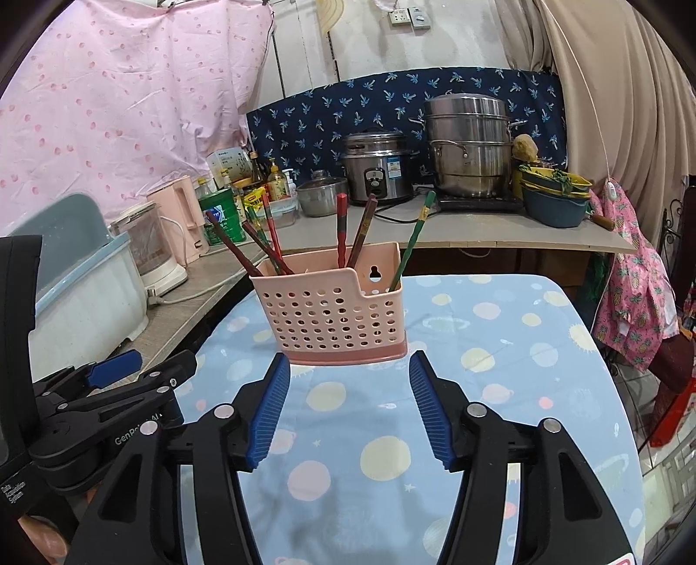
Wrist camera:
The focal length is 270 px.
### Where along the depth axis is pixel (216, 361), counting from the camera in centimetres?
40.9

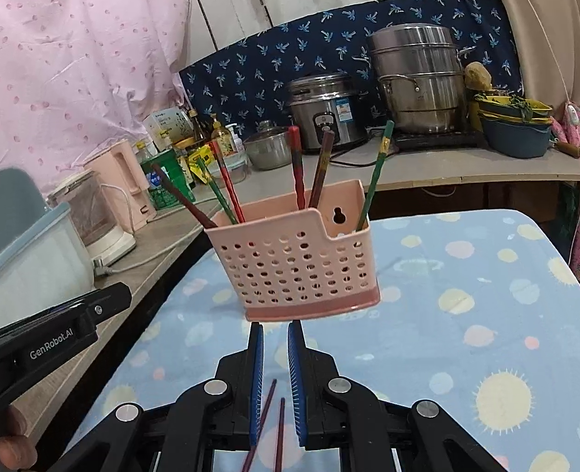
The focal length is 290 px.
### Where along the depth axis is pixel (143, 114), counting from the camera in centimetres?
98.4

